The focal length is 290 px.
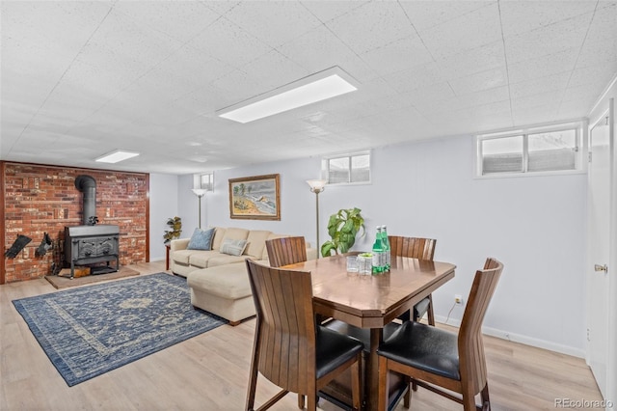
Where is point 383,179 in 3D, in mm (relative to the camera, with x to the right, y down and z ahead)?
(1022, -349, 3996)

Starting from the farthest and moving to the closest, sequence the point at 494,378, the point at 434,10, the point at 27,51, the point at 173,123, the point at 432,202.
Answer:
the point at 432,202 → the point at 173,123 → the point at 494,378 → the point at 27,51 → the point at 434,10

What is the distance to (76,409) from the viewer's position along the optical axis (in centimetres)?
198

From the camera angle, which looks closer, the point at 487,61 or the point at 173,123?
the point at 487,61

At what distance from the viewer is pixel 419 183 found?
367 cm

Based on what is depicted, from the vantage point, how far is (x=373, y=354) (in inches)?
65.4

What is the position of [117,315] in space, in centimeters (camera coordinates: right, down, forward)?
(-239, 137, 365)

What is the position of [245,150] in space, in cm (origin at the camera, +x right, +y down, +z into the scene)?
(-92, -81, 425)

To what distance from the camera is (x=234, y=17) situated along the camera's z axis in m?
1.27

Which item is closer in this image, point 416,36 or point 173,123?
point 416,36

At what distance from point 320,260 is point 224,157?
10.1 ft

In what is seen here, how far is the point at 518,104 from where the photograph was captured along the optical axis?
7.80ft

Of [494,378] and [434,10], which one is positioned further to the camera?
[494,378]

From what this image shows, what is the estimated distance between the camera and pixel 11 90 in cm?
201

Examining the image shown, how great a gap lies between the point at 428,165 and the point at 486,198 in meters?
0.74

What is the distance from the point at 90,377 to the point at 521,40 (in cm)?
366

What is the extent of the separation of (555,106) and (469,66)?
1.29 metres

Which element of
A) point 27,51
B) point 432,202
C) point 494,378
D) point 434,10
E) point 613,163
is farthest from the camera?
point 432,202

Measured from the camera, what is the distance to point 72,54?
5.13 feet

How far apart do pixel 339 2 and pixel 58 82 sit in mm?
1903

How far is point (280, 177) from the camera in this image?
5316mm

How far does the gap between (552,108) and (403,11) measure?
2.07 metres

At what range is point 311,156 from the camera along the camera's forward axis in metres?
4.80
